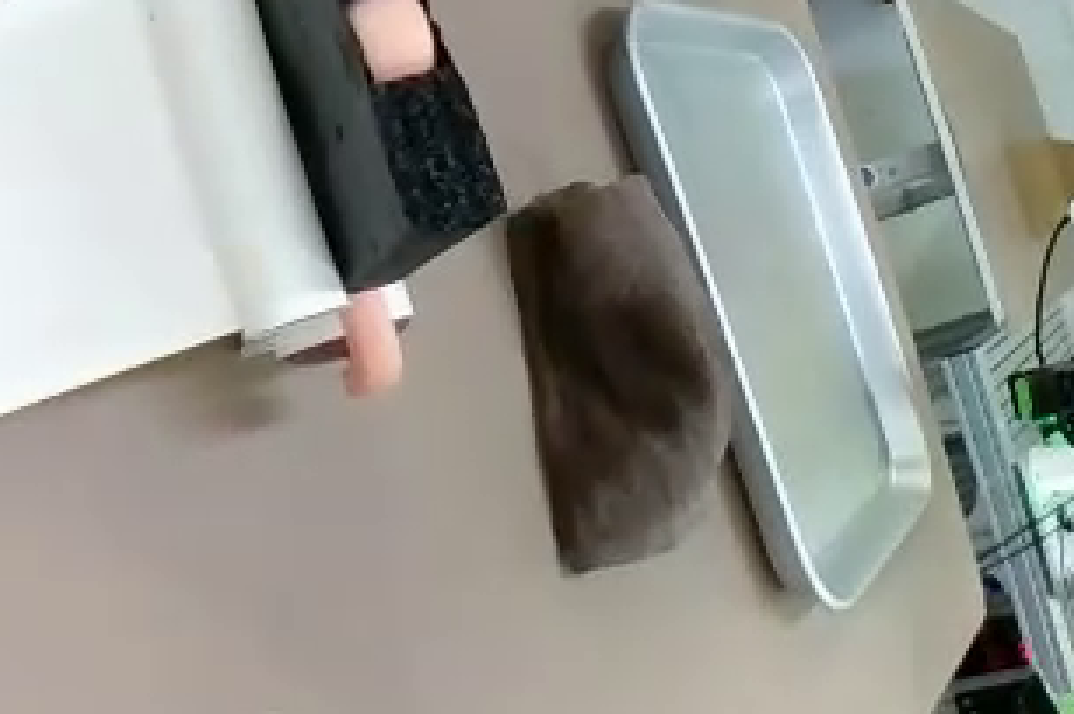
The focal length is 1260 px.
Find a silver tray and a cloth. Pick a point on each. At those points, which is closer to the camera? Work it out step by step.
Silver tray: at (718, 103), depth: about 80.6 cm
Cloth: at (620, 323), depth: about 52.7 cm
Depths: 52.7 < 80.6
Answer: cloth
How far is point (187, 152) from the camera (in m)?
0.287
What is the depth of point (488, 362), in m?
0.512
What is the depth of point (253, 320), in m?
0.289
